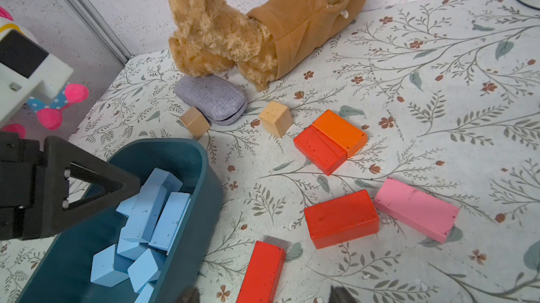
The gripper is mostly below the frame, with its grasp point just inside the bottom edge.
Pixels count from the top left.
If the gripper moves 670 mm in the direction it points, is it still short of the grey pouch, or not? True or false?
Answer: False
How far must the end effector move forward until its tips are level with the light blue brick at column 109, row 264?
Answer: 135 mm
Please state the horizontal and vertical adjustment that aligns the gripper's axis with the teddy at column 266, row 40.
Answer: Left by 1 mm; up by 73 mm
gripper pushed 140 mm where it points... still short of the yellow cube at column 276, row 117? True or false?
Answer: True
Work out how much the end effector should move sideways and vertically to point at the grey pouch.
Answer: Left by 86 mm; up by 5 mm
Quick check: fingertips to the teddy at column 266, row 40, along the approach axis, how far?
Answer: 296 mm
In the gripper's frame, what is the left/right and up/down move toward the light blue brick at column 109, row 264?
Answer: Left by 173 mm; down by 132 mm
